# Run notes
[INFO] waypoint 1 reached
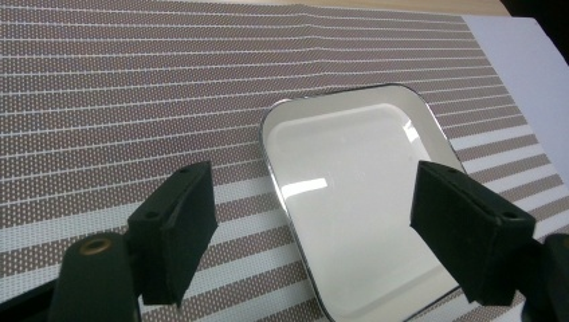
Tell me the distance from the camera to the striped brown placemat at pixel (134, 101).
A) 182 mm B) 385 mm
A) 182 mm
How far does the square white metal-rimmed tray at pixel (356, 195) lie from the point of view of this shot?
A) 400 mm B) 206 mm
B) 206 mm
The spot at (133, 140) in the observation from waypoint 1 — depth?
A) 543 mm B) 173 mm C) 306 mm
B) 173 mm
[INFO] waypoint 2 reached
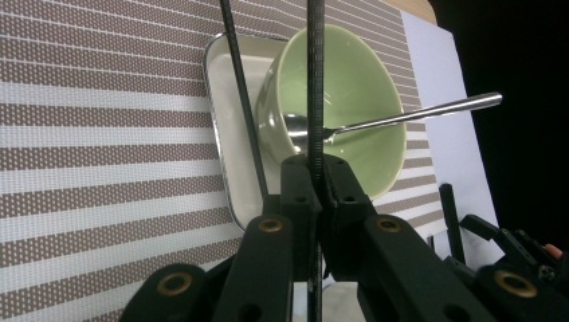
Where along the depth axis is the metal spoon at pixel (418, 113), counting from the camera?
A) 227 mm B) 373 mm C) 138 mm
A) 227 mm
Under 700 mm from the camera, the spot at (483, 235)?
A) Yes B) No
A) Yes
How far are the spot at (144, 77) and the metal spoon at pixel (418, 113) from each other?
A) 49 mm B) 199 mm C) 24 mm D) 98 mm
B) 199 mm
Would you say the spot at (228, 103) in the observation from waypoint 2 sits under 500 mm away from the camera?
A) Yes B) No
A) Yes
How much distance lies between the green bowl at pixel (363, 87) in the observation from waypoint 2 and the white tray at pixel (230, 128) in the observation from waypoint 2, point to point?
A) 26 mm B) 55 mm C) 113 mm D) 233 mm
C) 113 mm
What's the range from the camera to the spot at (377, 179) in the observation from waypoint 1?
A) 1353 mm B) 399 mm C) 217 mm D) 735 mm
C) 217 mm
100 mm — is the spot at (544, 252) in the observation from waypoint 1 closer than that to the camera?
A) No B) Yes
B) Yes
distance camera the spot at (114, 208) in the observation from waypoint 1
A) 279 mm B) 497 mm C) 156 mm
C) 156 mm
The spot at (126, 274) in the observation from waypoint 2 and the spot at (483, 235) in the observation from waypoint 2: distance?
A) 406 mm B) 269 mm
A) 406 mm
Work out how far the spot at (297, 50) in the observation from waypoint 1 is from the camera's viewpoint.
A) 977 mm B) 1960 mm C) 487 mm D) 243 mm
D) 243 mm
